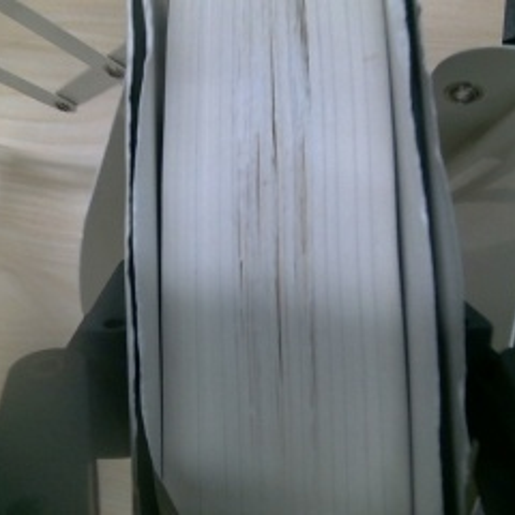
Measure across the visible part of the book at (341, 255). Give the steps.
True size ~ 4.9 cm
Endpoints: (127, 257), (458, 255)
Apparent size = sqrt((458 - 127)**2 + (257 - 255)**2) = 331 px
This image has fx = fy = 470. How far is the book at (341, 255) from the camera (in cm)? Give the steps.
Distance = focal length * true size / apparent size = 470 * 4.9 / 331 = 7.0 cm
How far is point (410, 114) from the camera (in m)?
0.069
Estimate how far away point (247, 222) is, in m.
0.069
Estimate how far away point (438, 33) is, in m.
0.288
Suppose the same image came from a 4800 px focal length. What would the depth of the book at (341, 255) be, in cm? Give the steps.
Distance = focal length * true size / apparent size = 4800 * 4.9 / 331 = 71.1 cm
